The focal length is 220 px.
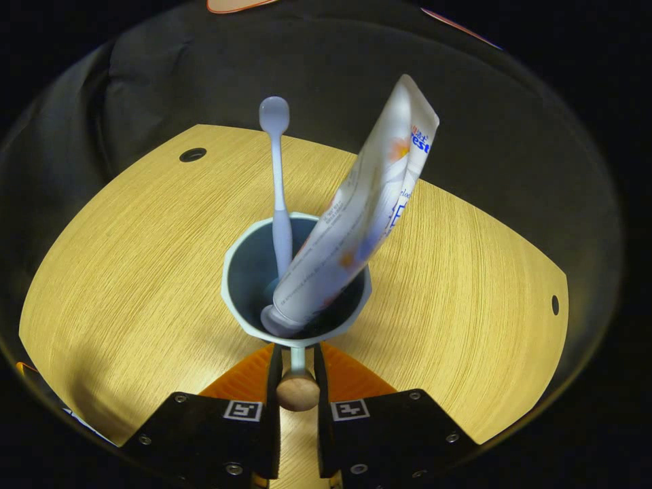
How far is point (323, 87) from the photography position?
251 mm

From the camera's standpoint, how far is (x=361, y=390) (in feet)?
0.257

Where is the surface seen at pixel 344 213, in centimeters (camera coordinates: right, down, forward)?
(0.9, -1.6, 9.9)

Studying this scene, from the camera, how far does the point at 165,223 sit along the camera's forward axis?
23.7 centimetres

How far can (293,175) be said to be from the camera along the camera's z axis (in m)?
0.330

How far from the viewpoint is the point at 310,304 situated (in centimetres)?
11.6

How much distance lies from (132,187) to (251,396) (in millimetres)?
426

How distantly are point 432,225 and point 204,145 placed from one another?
475mm

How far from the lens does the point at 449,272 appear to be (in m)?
0.267

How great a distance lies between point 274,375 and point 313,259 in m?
0.074

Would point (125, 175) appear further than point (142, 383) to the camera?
Yes

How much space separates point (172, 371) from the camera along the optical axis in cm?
13.7

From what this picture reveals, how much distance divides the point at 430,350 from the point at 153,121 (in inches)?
29.74

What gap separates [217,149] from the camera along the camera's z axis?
1.180ft

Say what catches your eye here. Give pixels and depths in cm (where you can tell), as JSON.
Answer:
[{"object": "wooden knob", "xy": [298, 392], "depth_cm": 7.8}, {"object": "toothbrush", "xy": [279, 176]}, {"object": "toothpaste", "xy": [360, 203], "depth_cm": 9.4}, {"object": "cup", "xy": [238, 284]}]

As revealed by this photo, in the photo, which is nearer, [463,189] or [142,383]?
[142,383]

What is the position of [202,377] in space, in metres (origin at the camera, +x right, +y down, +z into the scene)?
(-0.112, 0.145, 0.143)

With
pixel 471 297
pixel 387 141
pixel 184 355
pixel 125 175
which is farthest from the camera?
pixel 125 175
